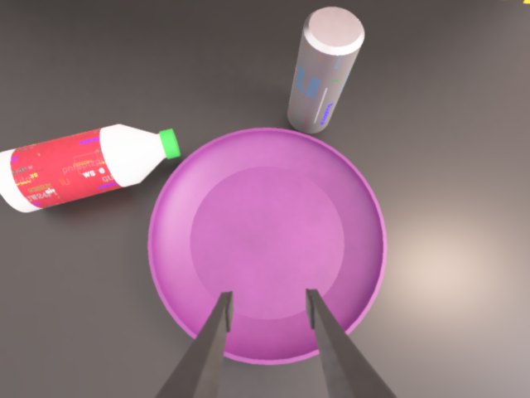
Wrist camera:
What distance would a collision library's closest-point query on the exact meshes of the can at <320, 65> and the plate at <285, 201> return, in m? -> 0.017 metres
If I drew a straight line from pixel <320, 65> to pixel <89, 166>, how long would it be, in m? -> 0.234 metres
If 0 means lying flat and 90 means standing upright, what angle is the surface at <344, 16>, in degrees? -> 0 deg
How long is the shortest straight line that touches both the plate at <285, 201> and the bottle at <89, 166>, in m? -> 0.008 metres
